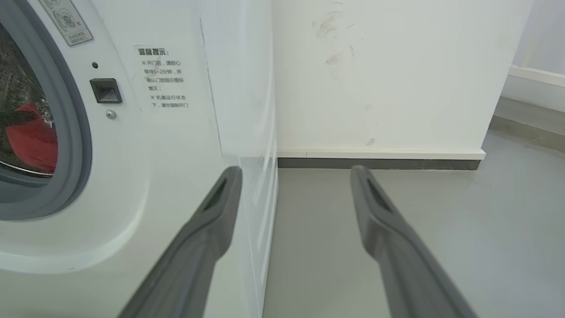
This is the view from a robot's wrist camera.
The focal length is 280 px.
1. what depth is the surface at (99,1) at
about 19.2 cm
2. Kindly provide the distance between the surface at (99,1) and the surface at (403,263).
about 24.1 cm
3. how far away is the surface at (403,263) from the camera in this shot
about 7.1 cm
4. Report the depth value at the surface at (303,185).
about 91.3 cm
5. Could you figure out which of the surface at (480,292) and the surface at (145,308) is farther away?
the surface at (480,292)
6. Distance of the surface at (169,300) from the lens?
about 6.4 cm
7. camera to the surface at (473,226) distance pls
about 72.9 cm
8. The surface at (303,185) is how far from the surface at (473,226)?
about 49.5 cm
